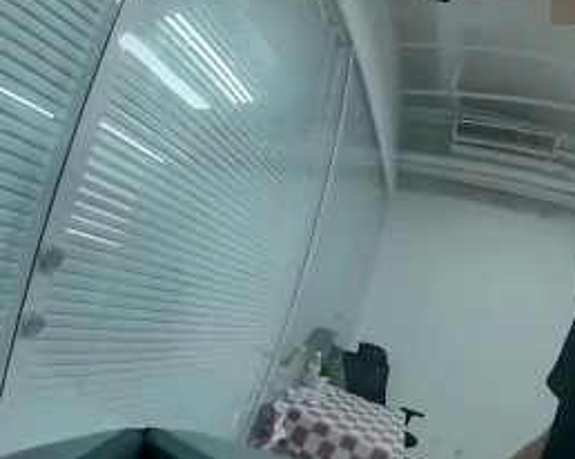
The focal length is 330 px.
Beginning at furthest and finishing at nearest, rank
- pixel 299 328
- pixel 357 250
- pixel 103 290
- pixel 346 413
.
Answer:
pixel 357 250
pixel 346 413
pixel 299 328
pixel 103 290

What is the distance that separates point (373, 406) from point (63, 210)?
246.1 cm

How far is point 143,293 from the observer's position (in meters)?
0.613

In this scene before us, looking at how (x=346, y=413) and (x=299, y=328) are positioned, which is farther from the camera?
(x=346, y=413)

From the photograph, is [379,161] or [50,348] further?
[379,161]

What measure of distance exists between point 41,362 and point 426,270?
4225mm

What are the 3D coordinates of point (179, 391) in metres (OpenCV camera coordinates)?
(-0.266, 0.439, 0.814)

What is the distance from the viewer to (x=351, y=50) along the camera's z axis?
174.8 centimetres

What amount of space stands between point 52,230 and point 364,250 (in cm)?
298.5

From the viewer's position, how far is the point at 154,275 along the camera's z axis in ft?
2.090

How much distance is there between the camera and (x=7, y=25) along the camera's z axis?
0.971 feet

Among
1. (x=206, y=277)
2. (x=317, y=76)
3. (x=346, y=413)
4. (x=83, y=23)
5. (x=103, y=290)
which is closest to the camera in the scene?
(x=83, y=23)

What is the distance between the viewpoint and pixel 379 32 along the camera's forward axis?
232.5cm

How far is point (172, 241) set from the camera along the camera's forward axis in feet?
2.214

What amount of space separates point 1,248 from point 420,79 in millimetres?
3995

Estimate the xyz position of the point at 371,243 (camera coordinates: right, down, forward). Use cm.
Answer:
(82.6, 13.5, 353.6)

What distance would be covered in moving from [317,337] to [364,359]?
1482 millimetres

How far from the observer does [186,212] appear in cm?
70.3

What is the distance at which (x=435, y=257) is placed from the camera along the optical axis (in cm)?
413.8

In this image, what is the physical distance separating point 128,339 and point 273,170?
69.9 cm

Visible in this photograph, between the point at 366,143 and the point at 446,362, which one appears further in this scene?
the point at 446,362

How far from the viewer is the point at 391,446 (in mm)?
1581

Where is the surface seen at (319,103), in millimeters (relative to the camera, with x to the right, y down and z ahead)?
(149, -510, 1427)
